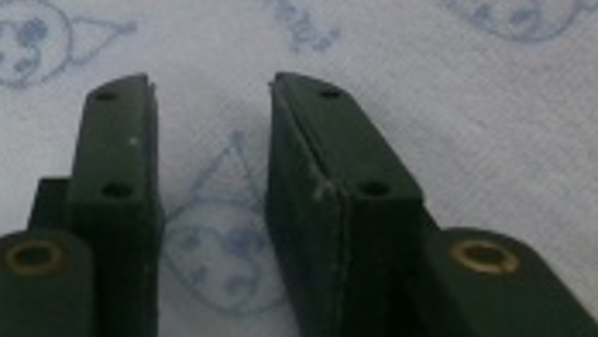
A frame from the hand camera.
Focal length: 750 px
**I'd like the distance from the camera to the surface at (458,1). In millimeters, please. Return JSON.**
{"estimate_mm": 130}

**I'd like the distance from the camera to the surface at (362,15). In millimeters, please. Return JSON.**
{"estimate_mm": 136}

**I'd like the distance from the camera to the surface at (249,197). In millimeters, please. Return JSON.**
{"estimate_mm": 116}

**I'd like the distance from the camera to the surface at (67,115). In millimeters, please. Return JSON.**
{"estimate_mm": 121}

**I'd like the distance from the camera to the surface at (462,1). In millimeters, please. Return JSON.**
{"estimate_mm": 129}

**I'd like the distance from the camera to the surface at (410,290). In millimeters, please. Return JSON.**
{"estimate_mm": 76}

